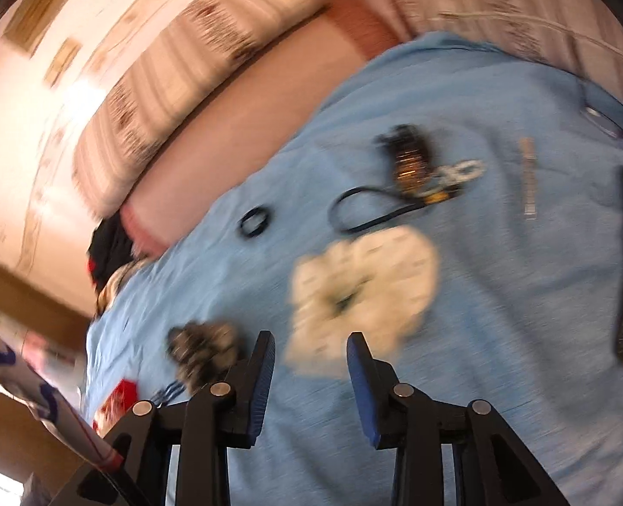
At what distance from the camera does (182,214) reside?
57.1cm

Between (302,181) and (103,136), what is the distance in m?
0.53

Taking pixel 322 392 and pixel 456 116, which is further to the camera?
pixel 456 116

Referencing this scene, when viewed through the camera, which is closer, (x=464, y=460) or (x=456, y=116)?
(x=464, y=460)

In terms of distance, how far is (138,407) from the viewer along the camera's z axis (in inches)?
2.31

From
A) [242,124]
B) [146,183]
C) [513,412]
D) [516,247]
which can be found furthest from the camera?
[146,183]

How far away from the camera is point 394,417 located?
0.209ft

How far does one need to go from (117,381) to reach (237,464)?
0.48 metres

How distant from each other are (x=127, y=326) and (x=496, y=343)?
72.7cm

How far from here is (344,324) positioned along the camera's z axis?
16.8 centimetres

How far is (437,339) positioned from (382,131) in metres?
0.26

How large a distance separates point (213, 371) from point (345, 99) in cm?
44.5

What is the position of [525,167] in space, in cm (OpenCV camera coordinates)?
(18.4, -7.8, 16.5)

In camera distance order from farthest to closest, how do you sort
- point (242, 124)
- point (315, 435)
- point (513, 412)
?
point (242, 124)
point (315, 435)
point (513, 412)

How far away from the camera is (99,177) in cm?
45.8

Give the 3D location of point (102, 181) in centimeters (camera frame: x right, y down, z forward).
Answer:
(-48.1, -17.5, 45.8)

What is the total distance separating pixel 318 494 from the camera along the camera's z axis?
134 mm

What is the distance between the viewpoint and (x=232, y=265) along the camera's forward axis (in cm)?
35.1

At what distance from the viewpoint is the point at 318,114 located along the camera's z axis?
0.45 meters

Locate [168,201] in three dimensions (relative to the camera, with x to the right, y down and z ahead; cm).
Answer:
(-33.3, -12.5, 54.8)

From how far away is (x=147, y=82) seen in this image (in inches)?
15.73

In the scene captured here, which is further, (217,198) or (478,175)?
(217,198)

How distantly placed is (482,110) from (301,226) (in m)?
0.25
